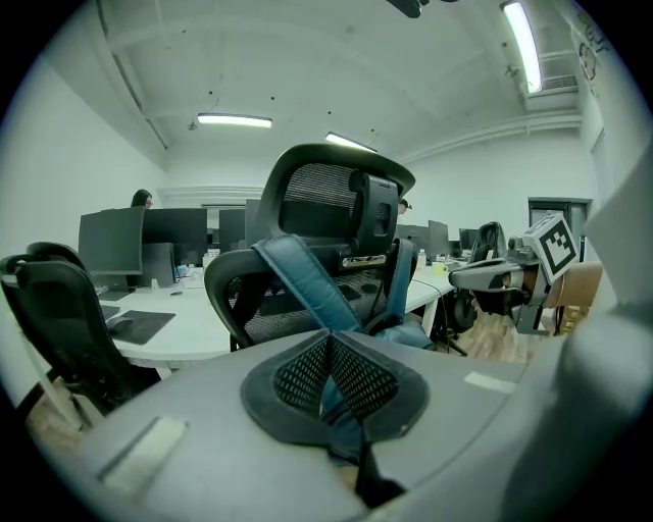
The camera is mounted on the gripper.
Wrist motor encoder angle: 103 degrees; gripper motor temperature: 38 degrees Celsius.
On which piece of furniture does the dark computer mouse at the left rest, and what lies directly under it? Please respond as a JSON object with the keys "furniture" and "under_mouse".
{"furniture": "white desk", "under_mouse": "dark mouse pad"}
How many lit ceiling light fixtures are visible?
Three lights
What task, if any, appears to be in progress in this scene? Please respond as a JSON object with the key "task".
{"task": "unclear; a camera faces an office chair with a blue strap or bag hanging from it, possibly to handle that item"}
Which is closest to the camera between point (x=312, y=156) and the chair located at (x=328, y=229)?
point (x=312, y=156)
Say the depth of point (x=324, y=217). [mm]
about 266 mm
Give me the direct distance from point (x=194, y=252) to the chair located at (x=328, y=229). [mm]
about 1034 mm
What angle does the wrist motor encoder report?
The wrist motor encoder reports an angle of 103 degrees.
